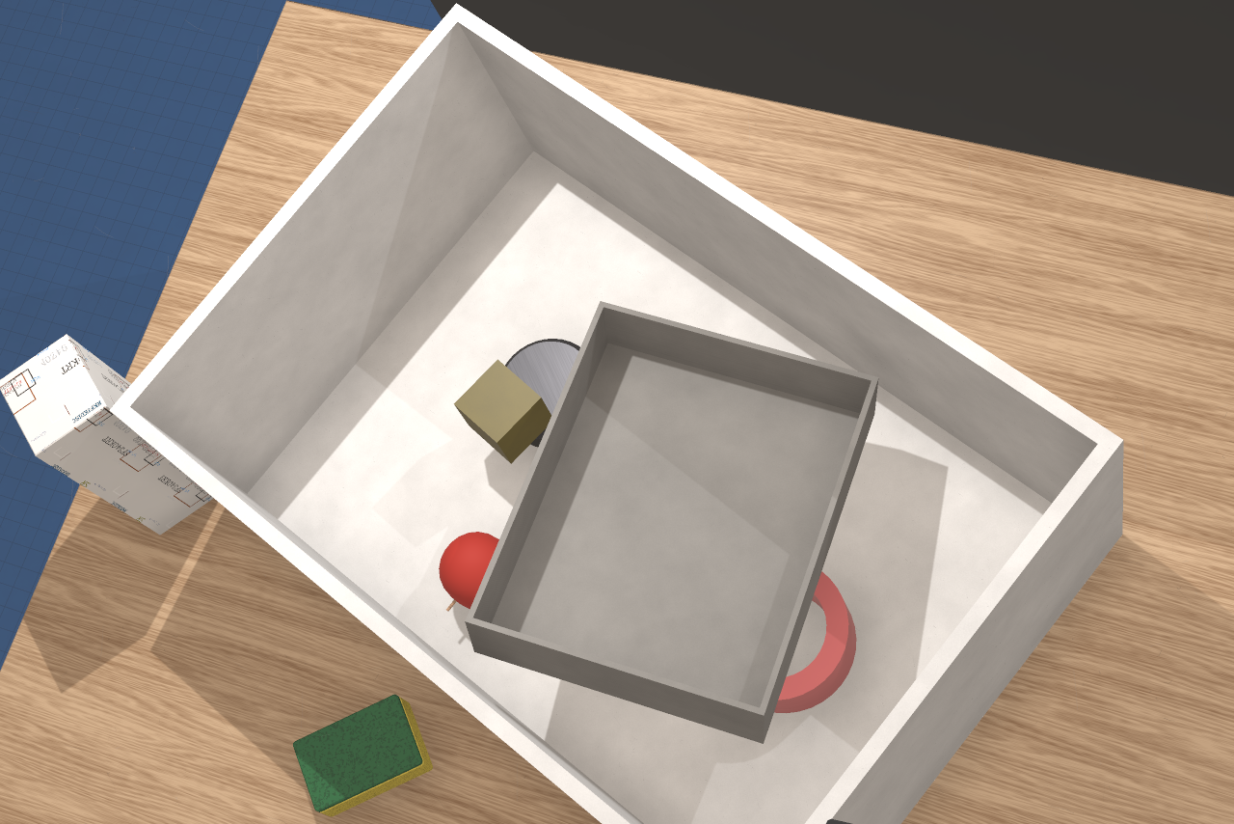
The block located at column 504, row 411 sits 1.55 metres from the camera.
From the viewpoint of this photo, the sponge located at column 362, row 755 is 1.54 metres away.
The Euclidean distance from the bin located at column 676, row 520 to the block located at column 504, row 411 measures 0.16 metres.
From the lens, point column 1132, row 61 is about 1.75 metres away.
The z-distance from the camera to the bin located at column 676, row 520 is 1.49 metres.
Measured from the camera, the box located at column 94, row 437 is 1.51 metres away.
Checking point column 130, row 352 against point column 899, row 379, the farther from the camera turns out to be point column 130, row 352.
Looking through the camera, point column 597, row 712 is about 1.54 metres away.
